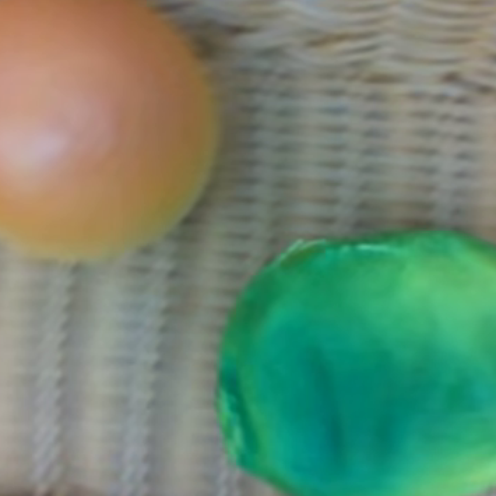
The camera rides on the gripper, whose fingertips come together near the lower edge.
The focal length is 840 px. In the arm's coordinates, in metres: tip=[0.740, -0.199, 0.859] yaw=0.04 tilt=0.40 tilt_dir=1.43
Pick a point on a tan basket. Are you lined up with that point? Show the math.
Tan basket: at (474, 74)
Spot straight below the gripper: (222, 376)
Offset right in the picture ≈ 0.066 m
Offset up in the picture ≈ 0.078 m
Picture right, in the arm's axes = (cos(yaw), sin(yaw)) = (cos(0.04), sin(0.04)) = (0.999, 0.040)
Picture up, in the arm's axes = (-sin(yaw), cos(yaw)) = (-0.040, 0.999)
Move = offset right × picture right + offset up × picture up = 0.066 × (0.999, 0.040) + 0.078 × (-0.040, 0.999) = (0.063, 0.081) m
Goal = tip + move = (0.740, -0.199) + (0.063, 0.081) = (0.803, -0.118) m
Distance to move = √(0.063² + 0.081²) = 0.103 m
Lined up (within 0.02 m)? 0.103 ≥ 0.02, so no
